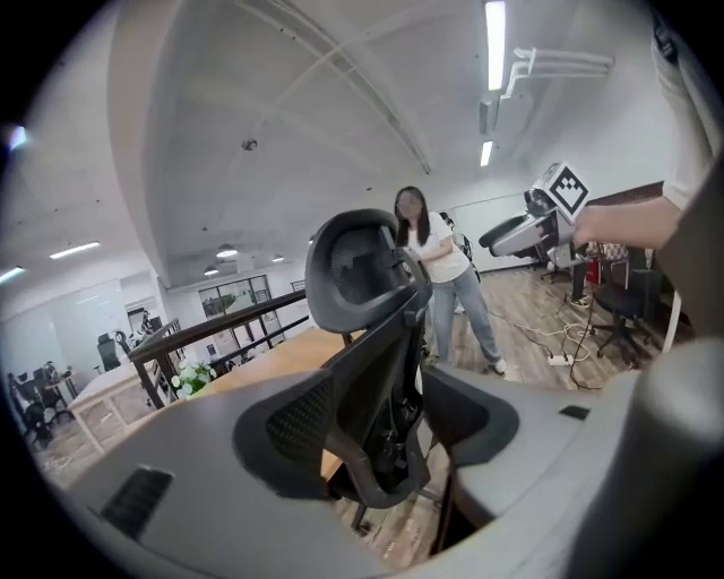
Q1. Distance of the spot at (470, 354) from the lens?
A1. 4.9 feet

Q2. Distance of the spot at (514, 281) from the lens?
A2. 10.3 feet

Q3. Distance of the spot at (441, 297) from the lens?
A3. 4.5 feet

Q4. Distance of the spot at (294, 169) from the lens?
A4. 9.5 feet

Q5. Distance of the spot at (267, 189) from the lens?
A5. 10.4 feet

Q6. Distance of the spot at (239, 169) from the lens?
A6. 7.3 feet

Q7. Could you estimate how far the spot at (411, 171) is from the camera?
A7. 13.9 feet

Q8. how far is it the spot at (514, 281) to the spot at (411, 171)
A8. 12.8 feet

